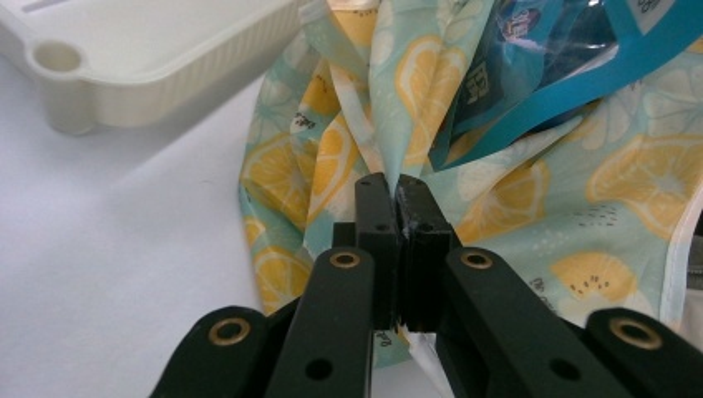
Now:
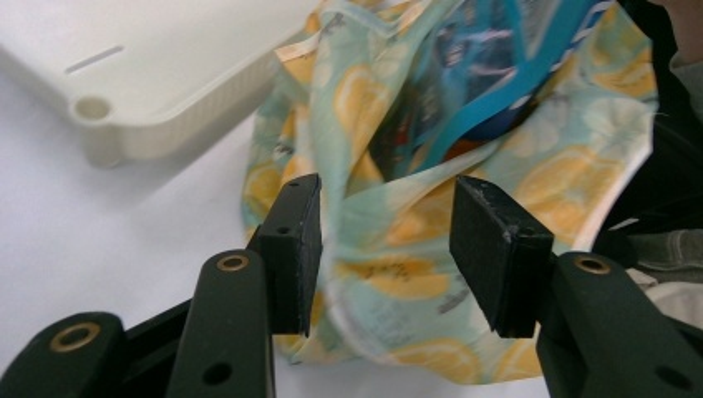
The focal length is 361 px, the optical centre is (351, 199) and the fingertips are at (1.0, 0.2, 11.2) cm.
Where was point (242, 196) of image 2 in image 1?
[240, 180]
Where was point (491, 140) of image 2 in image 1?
[551, 128]
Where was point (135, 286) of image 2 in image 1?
[108, 283]
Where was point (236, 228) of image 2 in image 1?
[232, 216]
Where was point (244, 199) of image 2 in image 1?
[242, 184]
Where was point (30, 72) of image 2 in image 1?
out of view
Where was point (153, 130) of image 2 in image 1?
[137, 91]
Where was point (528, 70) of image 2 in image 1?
[640, 48]
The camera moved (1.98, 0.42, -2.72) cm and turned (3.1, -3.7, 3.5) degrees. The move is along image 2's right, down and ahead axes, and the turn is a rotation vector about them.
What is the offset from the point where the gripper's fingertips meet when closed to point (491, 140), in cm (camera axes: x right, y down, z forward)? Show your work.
Match in image 1: (551, 128)
Lens distortion: small
Without the rotation = (551, 128) rotated by (-3.1, 3.7, -3.5) degrees = (576, 133)
Parallax in x = 576 - 491 = 85 px
Pixels from centre = 576 - 351 = 225 px
Depth = (focal length * move right - pixels from centre * move ahead) / parallax = (361 * 1.98 - 225 * (-2.72)) / 85 = (714.78 - (-612)) / 85 = 1326.78 / 85 = 15.6 cm
Right of the camera = (x - centre x) * depth / focal length = (491 - 351) * 15.6 / 361 = 6.0 cm
Down from the camera = (y - centre y) * depth / focal length = (140 - 199) * 15.6 / 361 = -2.5 cm
Offset = (right, down, depth) - fingertips = (6.0, -2.5, 15.6) - (1.0, 0.2, 11.2) = (5.0, -2.7, 4.4) cm
Would the fingertips close on that exact spot? no
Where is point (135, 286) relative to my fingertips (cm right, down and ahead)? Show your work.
Match in image 1: (108, 283)
Lens distortion: small
Without the rotation = (108, 283) rotated by (-3.1, 3.7, -3.5) degrees = (143, 314)
Parallax in y = 314 - 286 = 28 px
Pixels from centre = 314 - 199 = 115 px
Depth = (focal length * move down - pixels from centre * move ahead) / parallax = (361 * 0.42 - 115 * (-2.72)) / 28 = (151.62 - (-312.8)) / 28 = 464.42 / 28 = 16.6 cm
Right of the camera = (x - centre x) * depth / focal length = (135 - 351) * 16.6 / 361 = -9.9 cm
Down from the camera = (y - centre y) * depth / focal length = (286 - 199) * 16.6 / 361 = 4.0 cm
Offset = (right, down, depth) - fingertips = (-9.9, 4.0, 16.6) - (1.0, 0.2, 11.2) = (-10.9, 3.8, 5.4) cm
Would the fingertips close on that exact spot? no
